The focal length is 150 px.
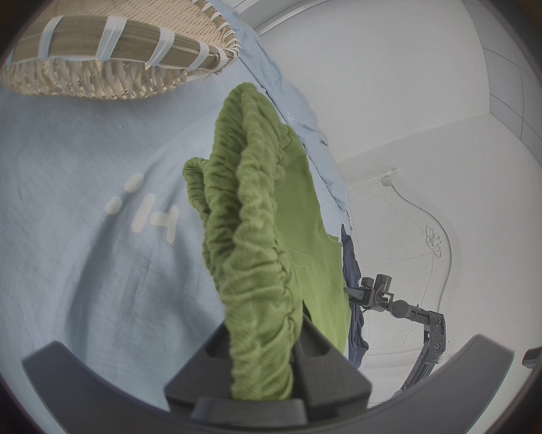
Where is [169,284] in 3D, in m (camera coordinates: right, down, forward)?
(-0.065, 0.043, 0.081)

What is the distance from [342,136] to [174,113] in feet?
5.799

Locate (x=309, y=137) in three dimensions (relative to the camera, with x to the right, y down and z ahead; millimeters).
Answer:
(150, -306, 544)

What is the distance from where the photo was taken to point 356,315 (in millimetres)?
546

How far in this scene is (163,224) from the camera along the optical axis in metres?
0.089

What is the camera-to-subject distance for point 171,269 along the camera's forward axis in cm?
8.5

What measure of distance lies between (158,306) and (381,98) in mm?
1917

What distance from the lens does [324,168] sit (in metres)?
0.650

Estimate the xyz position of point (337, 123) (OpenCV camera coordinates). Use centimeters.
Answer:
(68.2, -95.3, 135.5)

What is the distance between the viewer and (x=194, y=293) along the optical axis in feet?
0.303

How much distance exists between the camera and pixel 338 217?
28.41 inches

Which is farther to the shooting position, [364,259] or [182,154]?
[364,259]

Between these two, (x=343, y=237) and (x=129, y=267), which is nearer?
(x=129, y=267)

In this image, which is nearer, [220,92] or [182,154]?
[182,154]

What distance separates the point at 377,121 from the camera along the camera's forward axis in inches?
48.66

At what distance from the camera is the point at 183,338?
0.074m

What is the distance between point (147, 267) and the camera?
2.85 inches

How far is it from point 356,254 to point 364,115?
1.351m

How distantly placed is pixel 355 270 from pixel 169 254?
3.265 feet

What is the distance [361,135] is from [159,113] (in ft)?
6.134

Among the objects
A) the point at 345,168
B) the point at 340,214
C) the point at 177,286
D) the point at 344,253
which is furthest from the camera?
the point at 345,168

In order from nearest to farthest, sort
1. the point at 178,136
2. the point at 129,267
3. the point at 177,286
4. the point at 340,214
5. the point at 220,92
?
the point at 129,267, the point at 177,286, the point at 178,136, the point at 220,92, the point at 340,214

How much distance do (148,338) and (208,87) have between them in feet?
0.913
